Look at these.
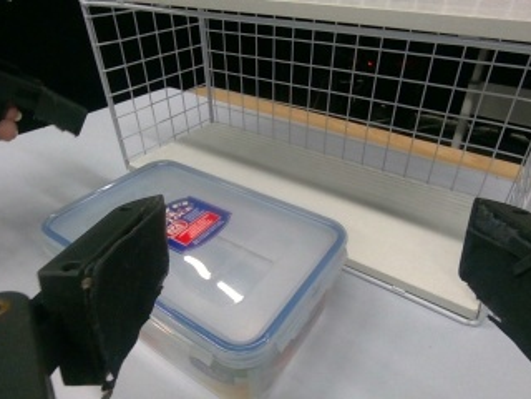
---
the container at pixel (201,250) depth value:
9 inches
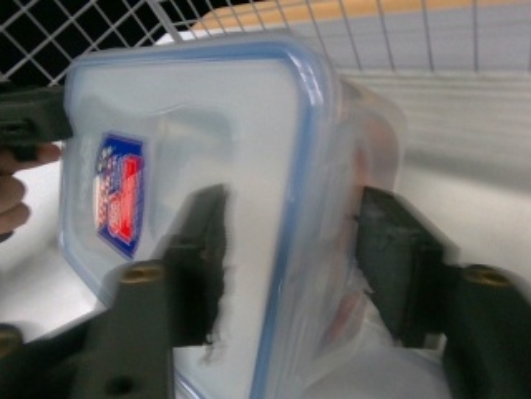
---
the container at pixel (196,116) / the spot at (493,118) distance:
6 inches
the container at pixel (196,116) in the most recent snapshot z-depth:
5 inches
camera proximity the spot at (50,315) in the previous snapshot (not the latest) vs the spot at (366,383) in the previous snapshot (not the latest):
the spot at (50,315) in the previous snapshot (not the latest)
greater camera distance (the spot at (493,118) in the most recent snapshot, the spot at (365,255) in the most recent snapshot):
the spot at (493,118) in the most recent snapshot
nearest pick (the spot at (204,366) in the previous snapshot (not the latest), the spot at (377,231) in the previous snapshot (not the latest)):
the spot at (204,366) in the previous snapshot (not the latest)
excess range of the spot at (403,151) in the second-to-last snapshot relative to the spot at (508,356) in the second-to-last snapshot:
9 inches
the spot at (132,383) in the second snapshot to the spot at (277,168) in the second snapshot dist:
2 inches
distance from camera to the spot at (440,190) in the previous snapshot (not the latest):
15 inches
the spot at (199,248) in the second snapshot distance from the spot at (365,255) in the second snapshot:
2 inches
